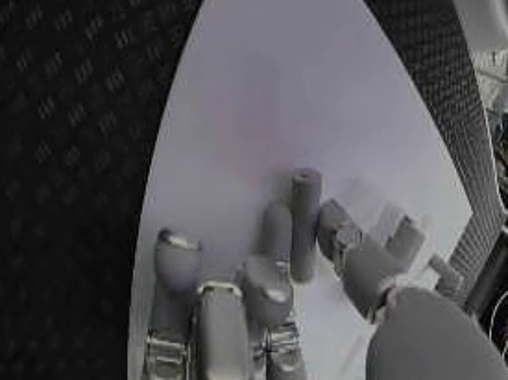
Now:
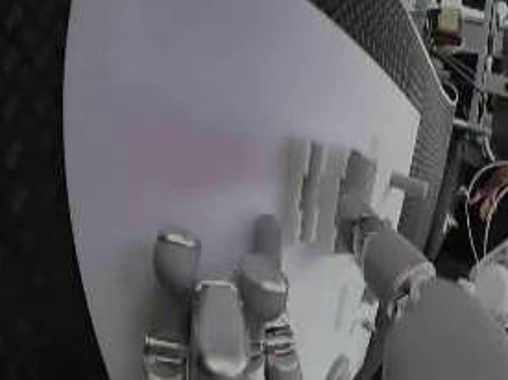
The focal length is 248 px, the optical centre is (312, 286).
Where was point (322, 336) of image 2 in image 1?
[323, 377]
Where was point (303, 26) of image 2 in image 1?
[388, 83]
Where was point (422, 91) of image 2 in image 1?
[478, 186]
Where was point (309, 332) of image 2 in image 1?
[312, 368]
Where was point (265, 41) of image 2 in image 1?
[350, 81]
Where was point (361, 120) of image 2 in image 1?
[416, 191]
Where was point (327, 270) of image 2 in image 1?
[347, 317]
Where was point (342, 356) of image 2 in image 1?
out of view
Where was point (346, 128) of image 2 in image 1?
[401, 192]
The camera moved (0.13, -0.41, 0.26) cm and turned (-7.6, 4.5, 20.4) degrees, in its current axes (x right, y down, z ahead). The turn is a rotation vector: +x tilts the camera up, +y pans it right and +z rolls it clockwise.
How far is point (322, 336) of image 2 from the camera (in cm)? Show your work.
In image 1: (323, 377)
Lens distortion: too large to triangulate
Depth: about 26.4 cm
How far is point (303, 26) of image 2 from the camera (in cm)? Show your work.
In image 1: (388, 83)
Lens distortion: too large to triangulate
Depth: about 11.3 cm
